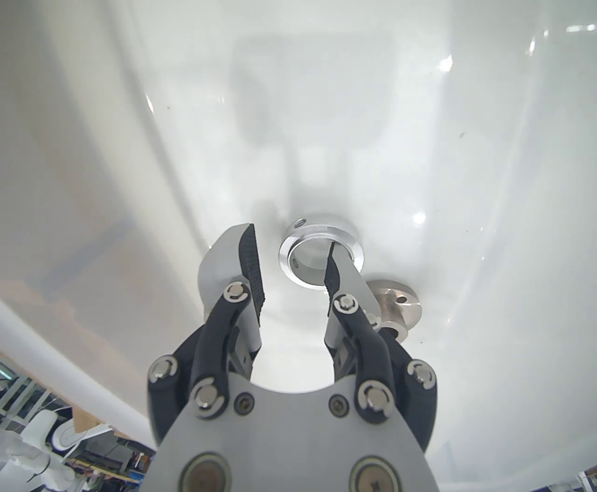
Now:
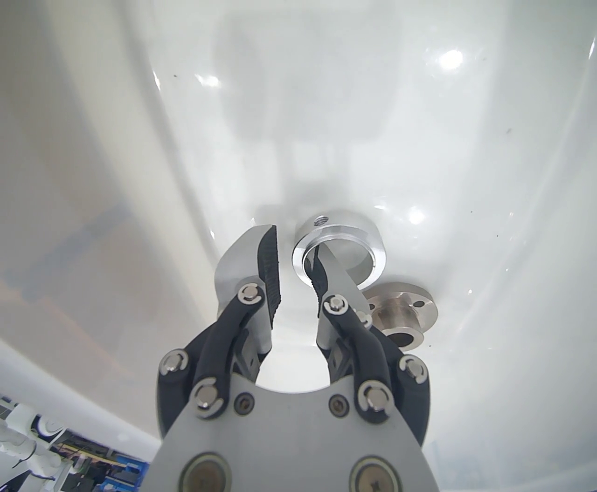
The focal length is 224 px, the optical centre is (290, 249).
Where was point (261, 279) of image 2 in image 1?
[245, 277]
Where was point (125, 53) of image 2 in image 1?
[125, 87]
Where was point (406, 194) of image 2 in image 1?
[376, 197]
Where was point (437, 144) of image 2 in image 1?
[399, 151]
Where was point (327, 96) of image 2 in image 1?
[297, 116]
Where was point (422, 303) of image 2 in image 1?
[405, 298]
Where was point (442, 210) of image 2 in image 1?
[412, 210]
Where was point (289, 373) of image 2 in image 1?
[288, 374]
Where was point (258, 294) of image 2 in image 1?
[244, 292]
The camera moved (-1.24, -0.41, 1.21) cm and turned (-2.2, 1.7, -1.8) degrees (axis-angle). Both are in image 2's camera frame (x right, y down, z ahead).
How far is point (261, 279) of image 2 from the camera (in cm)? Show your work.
In image 1: (245, 277)
Lens distortion: small
With the camera's turn undone = (245, 277) rotated by (2.2, -1.7, 1.8) degrees = (238, 267)
Disparity in x = 238 - 261 = -23 px
Pixels from centre = 238 - 290 = -52 px
Depth = (focal length * move right - pixels from centre * move ahead) / disparity = (224 * (-1.24) - (-52) * 1.21) / (-23) = (-277.76 - (-62.92)) / (-23) = -214.84 / (-23) = 9.3 cm
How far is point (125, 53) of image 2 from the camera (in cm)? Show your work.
In image 1: (125, 87)
Lens distortion: too large to triangulate
Depth: about 8.3 cm
